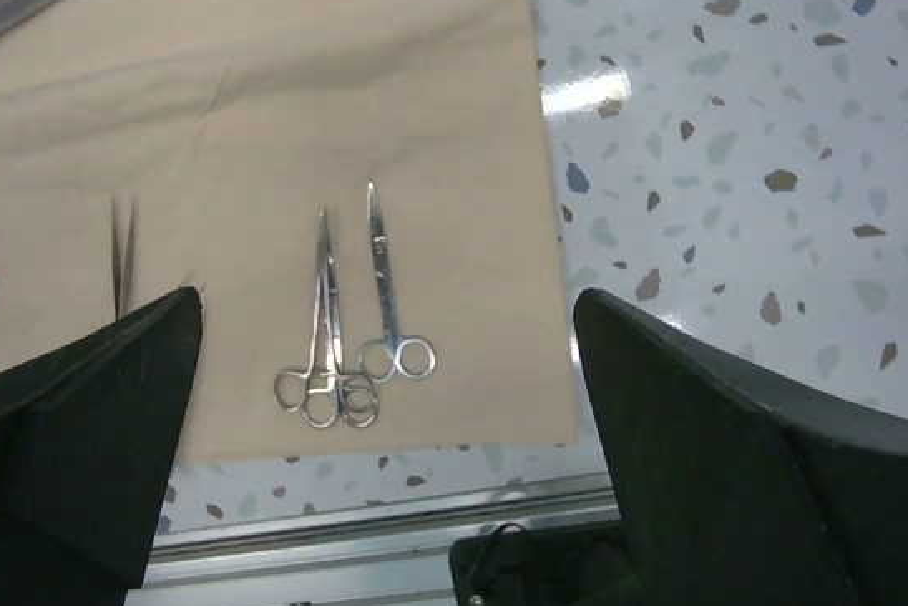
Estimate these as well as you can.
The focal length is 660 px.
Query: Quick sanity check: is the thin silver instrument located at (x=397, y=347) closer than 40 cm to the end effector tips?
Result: Yes.
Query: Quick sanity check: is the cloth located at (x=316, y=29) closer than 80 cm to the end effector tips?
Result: Yes.
